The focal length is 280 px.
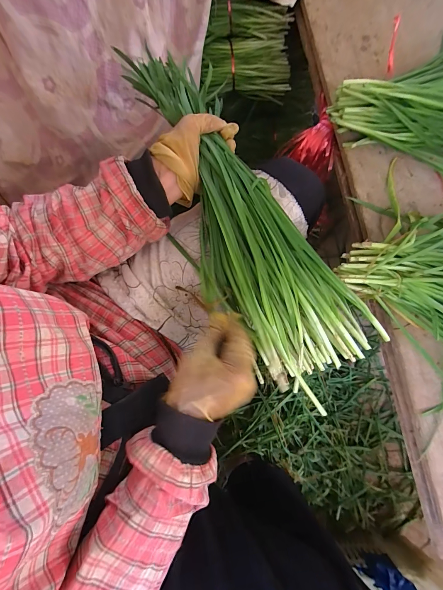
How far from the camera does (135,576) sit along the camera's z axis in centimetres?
22.2

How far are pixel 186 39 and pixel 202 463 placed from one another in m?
0.638

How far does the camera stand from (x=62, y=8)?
0.429 m

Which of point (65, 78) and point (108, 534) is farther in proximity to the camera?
point (65, 78)

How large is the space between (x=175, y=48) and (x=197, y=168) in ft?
1.147

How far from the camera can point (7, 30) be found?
17.65 inches

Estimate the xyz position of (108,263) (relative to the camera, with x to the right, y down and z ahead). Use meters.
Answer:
(-0.140, -0.039, 0.344)

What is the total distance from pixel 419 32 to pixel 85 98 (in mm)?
570

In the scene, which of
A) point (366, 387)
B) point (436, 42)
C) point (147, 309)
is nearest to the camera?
point (147, 309)

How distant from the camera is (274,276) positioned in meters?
0.303

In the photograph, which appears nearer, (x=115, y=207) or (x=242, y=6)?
(x=115, y=207)

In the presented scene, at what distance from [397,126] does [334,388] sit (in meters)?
0.530

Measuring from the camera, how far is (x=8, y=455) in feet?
0.585

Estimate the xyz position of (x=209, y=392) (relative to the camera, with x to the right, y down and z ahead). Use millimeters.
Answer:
(-11, 85, 242)

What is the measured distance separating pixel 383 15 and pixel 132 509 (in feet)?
2.446

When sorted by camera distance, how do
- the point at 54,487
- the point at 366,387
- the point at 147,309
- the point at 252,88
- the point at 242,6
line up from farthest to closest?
the point at 366,387 > the point at 252,88 > the point at 242,6 > the point at 147,309 > the point at 54,487

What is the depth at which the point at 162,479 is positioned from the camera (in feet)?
0.732

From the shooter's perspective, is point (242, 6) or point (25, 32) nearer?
point (25, 32)

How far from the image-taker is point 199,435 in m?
0.246

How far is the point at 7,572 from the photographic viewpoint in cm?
14.8

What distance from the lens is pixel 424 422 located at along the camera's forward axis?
30.6 cm

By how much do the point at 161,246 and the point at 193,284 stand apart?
0.211 feet

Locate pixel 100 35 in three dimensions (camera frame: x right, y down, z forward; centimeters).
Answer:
(-19.7, -42.2, 45.3)
